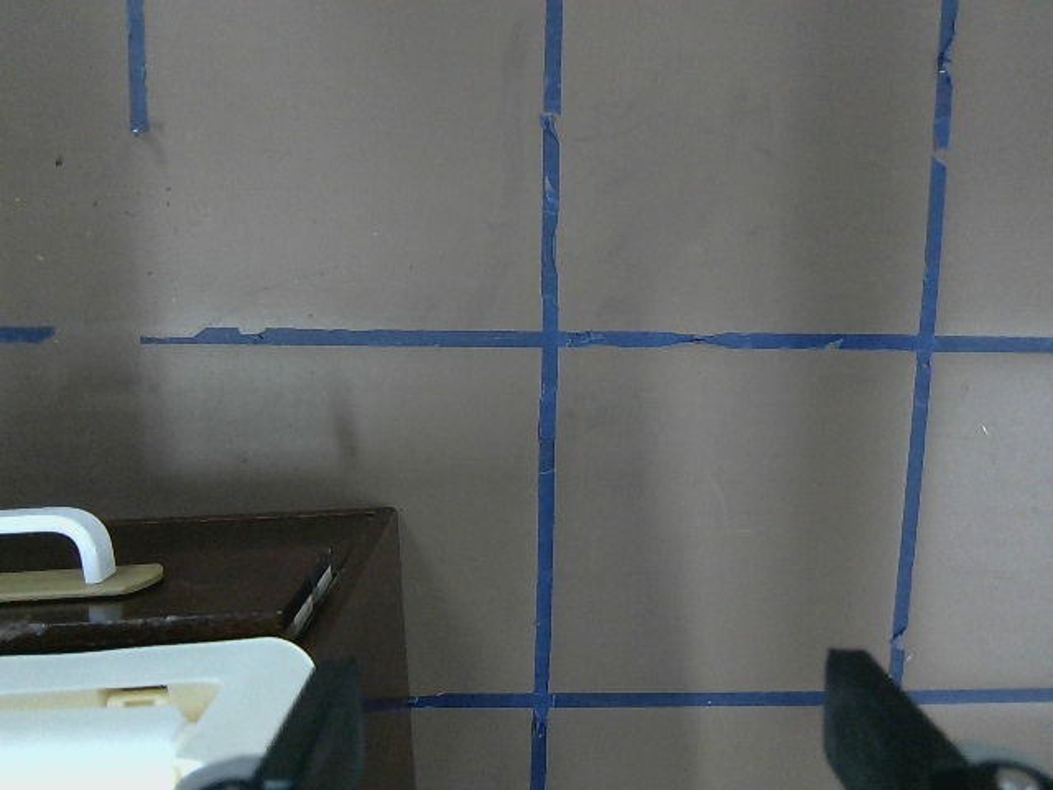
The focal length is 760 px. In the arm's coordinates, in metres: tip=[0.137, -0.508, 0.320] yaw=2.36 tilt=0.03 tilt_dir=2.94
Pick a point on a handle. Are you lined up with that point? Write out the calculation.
Handle: pixel (71, 522)
Where the gripper would land: (539, 447)
Error right in the picture ≈ -0.223 m
Error up in the picture ≈ -0.013 m
Picture right, in the arm's axes = (cos(yaw), sin(yaw)) = (cos(2.36), sin(2.36)) = (-0.710, 0.704)
Picture up, in the arm's axes = (-sin(yaw), cos(yaw)) = (-0.704, -0.710)
Move = error right × picture right + error up × picture up = -0.223 × (-0.710, 0.704) + (-0.013) × (-0.704, -0.710) = (0.167, -0.148) m
Goal = tip + move = (0.137, -0.508) + (0.167, -0.148) = (0.304, -0.656) m
Distance to move = √(0.167² + (-0.148)²) = 0.223 m
Lined up (within 0.02 m)? 0.223 ≥ 0.02, so no
